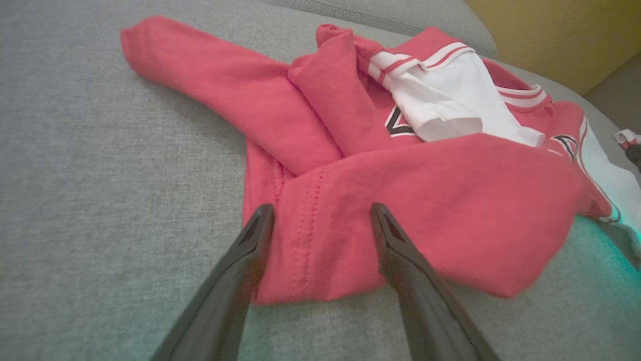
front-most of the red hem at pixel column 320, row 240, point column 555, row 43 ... the red hem at pixel column 320, row 240
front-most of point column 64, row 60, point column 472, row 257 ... point column 472, row 257
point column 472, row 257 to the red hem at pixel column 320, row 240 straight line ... 64 mm
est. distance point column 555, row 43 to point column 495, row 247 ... 705 mm
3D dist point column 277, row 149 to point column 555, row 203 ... 135 mm
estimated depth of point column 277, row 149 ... 116 mm
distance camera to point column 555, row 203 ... 112 mm
